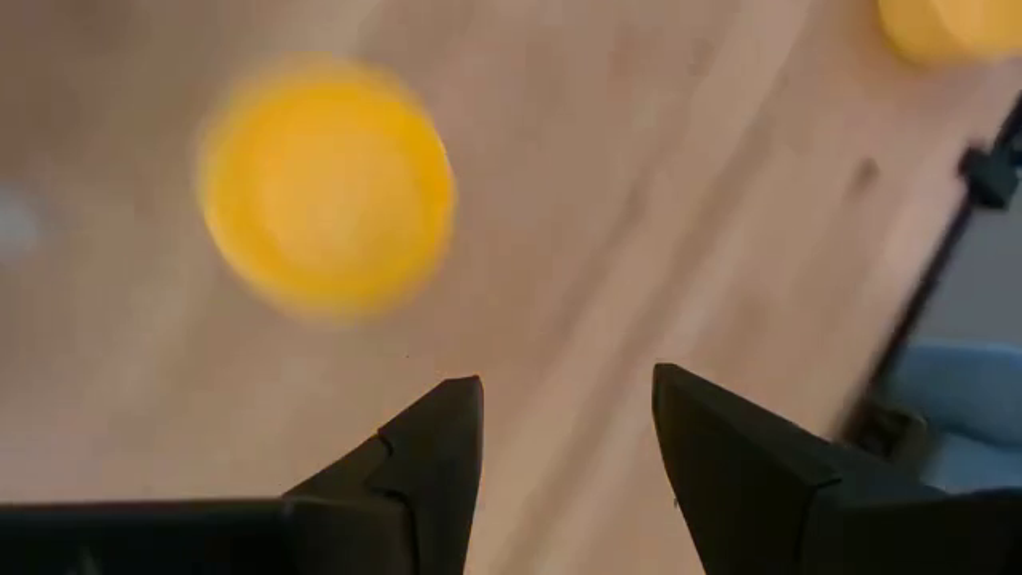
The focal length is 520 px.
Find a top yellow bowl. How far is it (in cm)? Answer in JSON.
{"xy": [324, 173], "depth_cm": 29.6}
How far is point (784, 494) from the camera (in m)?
0.062
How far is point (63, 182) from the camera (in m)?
0.272
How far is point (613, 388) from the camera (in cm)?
35.0
